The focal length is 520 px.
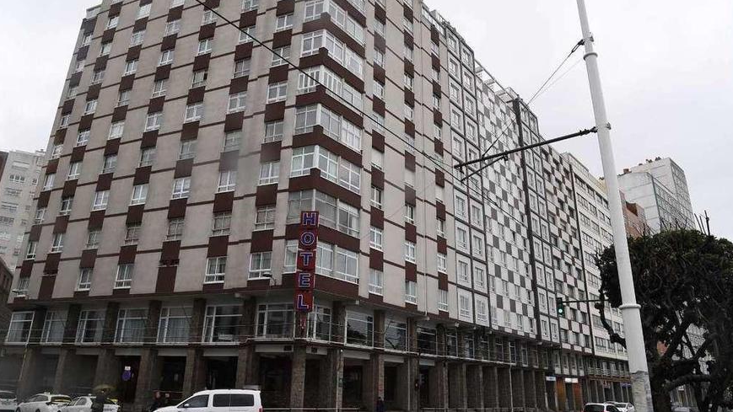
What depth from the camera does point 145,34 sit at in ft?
152

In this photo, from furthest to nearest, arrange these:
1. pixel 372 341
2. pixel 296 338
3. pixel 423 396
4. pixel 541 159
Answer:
1. pixel 541 159
2. pixel 423 396
3. pixel 372 341
4. pixel 296 338

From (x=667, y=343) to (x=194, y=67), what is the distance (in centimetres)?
4096

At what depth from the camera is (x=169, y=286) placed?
3507 centimetres

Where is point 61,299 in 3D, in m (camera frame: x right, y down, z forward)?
(-23.19, 7.11, 39.27)

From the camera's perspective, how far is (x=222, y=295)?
3370cm

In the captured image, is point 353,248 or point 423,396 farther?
point 423,396

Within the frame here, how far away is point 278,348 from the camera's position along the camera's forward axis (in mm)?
30536

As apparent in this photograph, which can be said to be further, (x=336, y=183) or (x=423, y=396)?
(x=423, y=396)

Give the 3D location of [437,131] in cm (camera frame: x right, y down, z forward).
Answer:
(669, -708, 4874)

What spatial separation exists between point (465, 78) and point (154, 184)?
35.2m

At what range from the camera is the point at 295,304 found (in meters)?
29.3

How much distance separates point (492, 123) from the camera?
204ft

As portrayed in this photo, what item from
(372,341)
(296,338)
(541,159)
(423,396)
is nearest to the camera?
(296,338)

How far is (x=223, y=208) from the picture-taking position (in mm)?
35165

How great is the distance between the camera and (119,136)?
4311 centimetres

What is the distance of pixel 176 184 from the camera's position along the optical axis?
38137mm

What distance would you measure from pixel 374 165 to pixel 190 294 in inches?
626

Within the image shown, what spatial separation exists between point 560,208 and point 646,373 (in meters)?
68.4

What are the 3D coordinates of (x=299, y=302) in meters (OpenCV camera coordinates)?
(-3.75, 5.46, 29.10)

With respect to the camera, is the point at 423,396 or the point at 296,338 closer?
the point at 296,338

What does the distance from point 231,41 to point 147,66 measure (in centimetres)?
927

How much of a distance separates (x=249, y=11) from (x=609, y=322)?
66.9 meters
